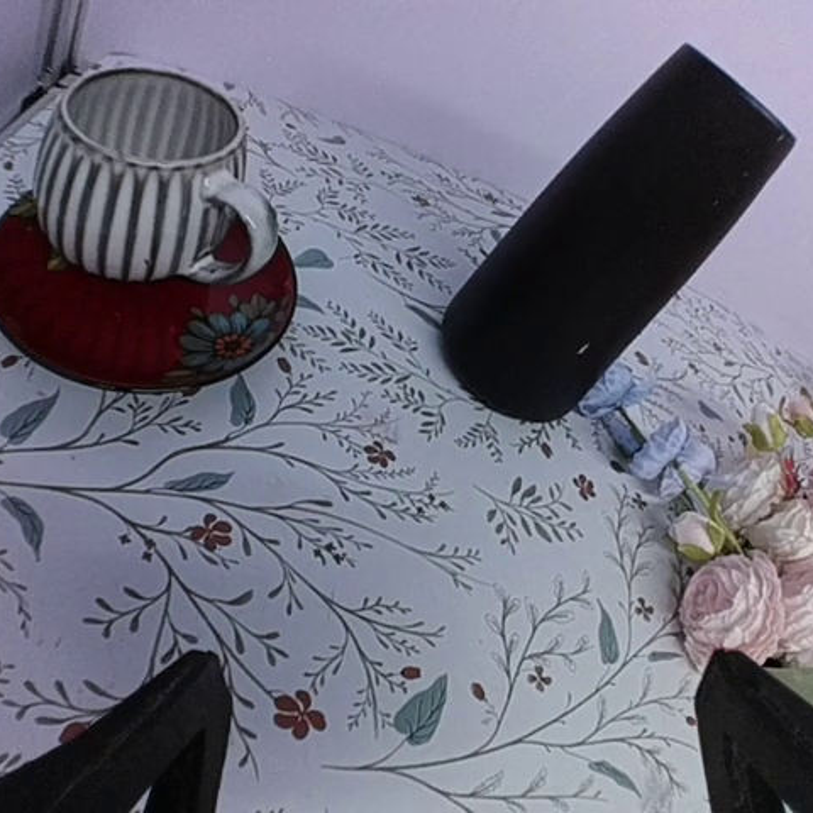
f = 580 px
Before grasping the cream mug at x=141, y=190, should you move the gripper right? no
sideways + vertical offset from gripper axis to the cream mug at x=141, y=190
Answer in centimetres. left by 12.4, up by 7.8
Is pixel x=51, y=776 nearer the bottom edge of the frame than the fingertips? yes
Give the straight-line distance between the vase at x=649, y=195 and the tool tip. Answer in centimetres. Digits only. 21.5
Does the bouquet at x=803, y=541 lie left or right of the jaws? right
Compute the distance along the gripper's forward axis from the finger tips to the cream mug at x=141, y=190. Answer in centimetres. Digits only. 14.3
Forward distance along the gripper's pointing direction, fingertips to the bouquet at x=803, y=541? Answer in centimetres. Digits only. 17.1
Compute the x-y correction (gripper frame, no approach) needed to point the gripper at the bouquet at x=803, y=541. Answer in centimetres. right by 20.4, down by 11.8
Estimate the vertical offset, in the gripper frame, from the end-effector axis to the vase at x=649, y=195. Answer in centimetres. up by 6.7
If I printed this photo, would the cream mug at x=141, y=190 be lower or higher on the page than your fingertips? higher
